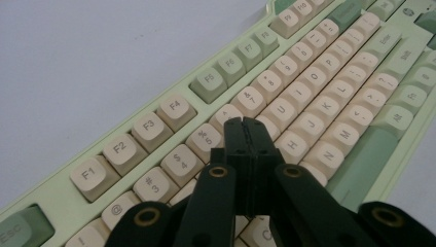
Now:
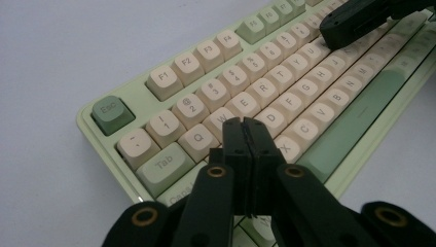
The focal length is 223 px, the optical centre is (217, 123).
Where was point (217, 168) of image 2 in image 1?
on the gripper
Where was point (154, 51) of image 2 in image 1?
[102, 105]
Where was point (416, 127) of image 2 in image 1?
[413, 191]
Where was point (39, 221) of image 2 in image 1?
out of view
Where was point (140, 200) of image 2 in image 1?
out of view
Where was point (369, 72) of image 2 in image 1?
[353, 135]
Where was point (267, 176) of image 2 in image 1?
on the gripper
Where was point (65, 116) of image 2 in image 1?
out of view
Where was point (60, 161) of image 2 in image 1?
out of view
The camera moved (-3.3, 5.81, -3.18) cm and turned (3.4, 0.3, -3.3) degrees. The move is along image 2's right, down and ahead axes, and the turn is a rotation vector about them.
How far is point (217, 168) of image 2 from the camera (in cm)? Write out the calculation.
In image 1: it moves with the camera, so can't triangulate
Estimated depth ≈ 7.2 cm
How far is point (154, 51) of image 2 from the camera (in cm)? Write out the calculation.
In image 1: (102, 105)
Lens distortion: small
Without the rotation = (102, 105) rotated by (-3.4, -0.3, 3.3) degrees = (102, 112)
Parallax in y = 112 - 51 = 61 px
Pixels from centre = 112 - 123 = -11 px
Depth = (focal length · move down - pixels from centre · move ahead) / parallax = (223 · 5.81 - (-11) · (-3.18)) / 61 = (1295.63 - 34.98) / 61 = 1260.65 / 61 = 20.7 cm
